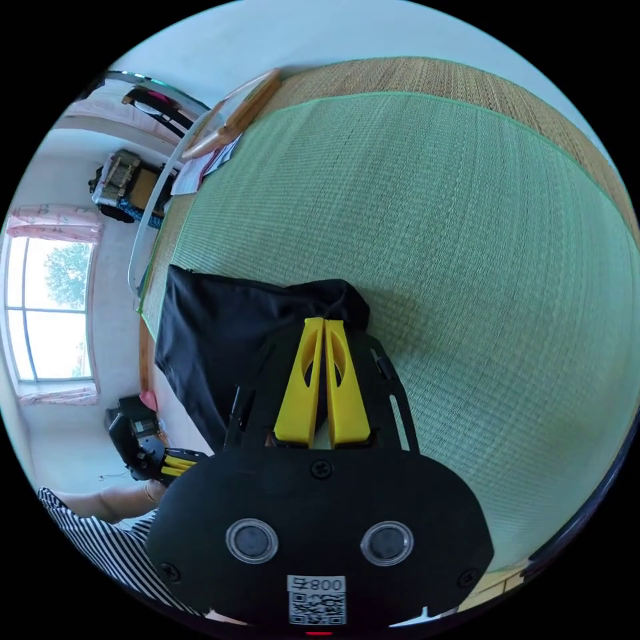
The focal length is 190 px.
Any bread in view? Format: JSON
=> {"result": false}
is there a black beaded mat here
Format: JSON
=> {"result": false}
